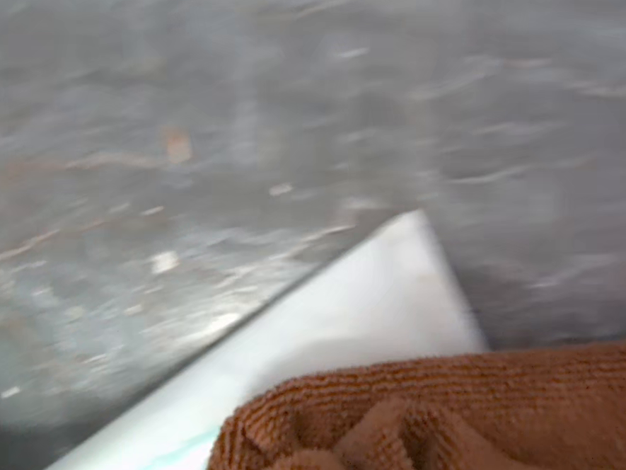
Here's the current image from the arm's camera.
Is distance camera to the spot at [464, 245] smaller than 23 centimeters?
yes

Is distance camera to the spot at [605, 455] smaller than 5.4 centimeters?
no

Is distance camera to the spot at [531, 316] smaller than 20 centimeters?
yes

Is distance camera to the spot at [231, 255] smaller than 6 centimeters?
no

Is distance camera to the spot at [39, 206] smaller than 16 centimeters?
yes

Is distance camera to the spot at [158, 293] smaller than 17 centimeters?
yes

